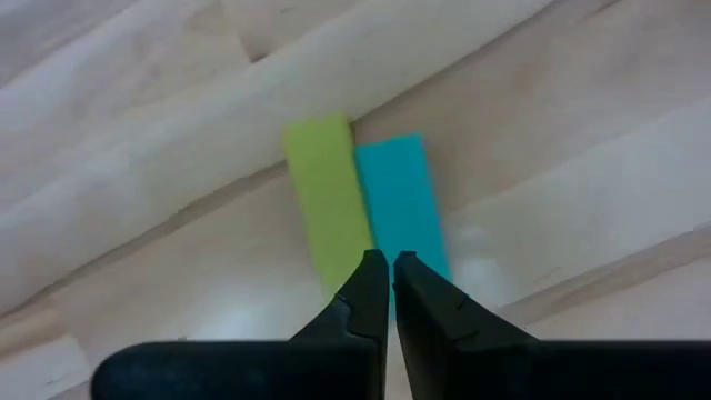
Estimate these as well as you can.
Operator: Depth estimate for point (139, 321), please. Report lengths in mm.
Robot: Roughly 164 mm from the viewpoint.
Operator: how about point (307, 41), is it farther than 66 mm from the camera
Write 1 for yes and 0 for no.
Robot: 1
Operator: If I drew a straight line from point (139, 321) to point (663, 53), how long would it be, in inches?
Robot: About 9.4 in, straight-line.
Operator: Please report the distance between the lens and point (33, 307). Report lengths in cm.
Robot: Approximately 16.9 cm.
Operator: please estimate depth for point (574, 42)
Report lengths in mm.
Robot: Depth: 129 mm.
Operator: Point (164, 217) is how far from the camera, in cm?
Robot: Looks like 15.5 cm.
